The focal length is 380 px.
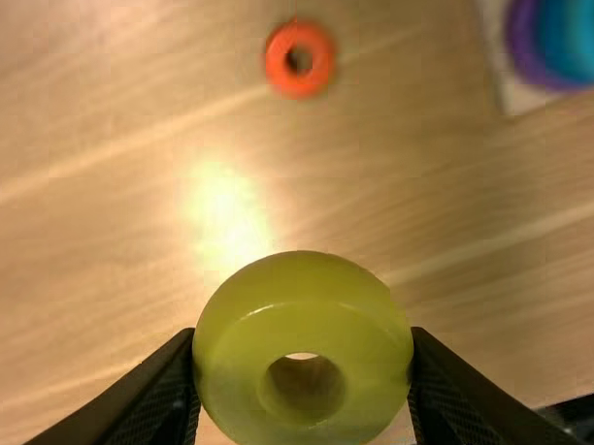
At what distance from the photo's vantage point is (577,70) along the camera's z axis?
186mm

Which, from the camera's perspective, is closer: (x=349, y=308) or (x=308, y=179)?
(x=349, y=308)

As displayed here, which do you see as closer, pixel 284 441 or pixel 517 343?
pixel 284 441

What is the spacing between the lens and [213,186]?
266 millimetres

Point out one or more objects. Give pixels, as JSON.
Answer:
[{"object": "yellow ring", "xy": [302, 422]}]

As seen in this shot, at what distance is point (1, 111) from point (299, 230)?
210 millimetres

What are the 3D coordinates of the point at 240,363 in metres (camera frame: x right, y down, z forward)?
(-0.011, 0.028, 0.076)

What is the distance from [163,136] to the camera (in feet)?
0.83

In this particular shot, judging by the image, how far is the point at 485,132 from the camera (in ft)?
0.85

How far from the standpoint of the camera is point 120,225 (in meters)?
0.27

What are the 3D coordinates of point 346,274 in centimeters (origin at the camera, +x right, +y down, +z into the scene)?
(1.0, 1.1, 8.0)

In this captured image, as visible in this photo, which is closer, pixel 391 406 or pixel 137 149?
pixel 391 406

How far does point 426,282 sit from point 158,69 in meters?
0.24

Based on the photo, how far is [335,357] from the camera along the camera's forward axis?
2.98 inches

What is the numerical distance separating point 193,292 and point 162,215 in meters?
0.07

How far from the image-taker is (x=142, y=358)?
314 millimetres

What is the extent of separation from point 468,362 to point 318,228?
181 millimetres

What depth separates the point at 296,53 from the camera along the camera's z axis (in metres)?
0.23
